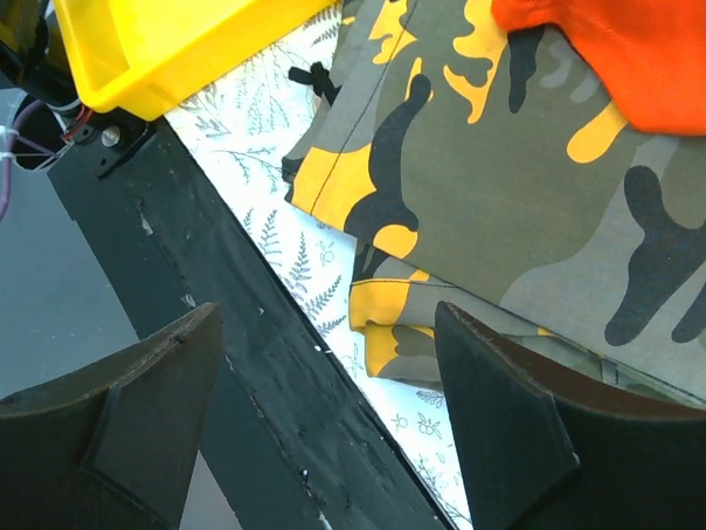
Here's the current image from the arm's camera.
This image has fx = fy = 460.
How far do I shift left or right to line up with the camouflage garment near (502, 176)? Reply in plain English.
Roughly 9.7 cm to the right.
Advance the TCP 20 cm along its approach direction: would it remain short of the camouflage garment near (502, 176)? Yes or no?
No
